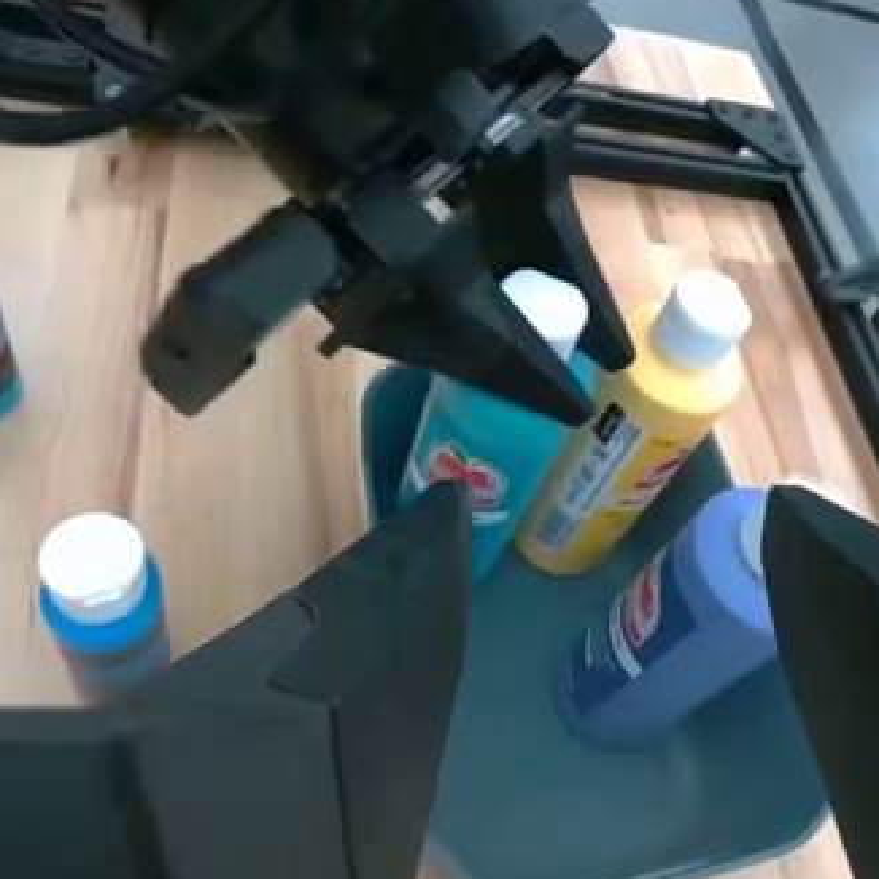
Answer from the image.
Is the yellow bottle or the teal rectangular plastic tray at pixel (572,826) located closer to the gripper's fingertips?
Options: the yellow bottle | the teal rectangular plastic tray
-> the yellow bottle
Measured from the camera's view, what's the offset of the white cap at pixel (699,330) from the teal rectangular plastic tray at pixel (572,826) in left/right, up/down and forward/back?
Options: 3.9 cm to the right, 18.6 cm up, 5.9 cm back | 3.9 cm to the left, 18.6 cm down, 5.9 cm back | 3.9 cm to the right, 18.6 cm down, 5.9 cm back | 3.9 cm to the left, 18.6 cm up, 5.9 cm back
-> 3.9 cm to the right, 18.6 cm up, 5.9 cm back
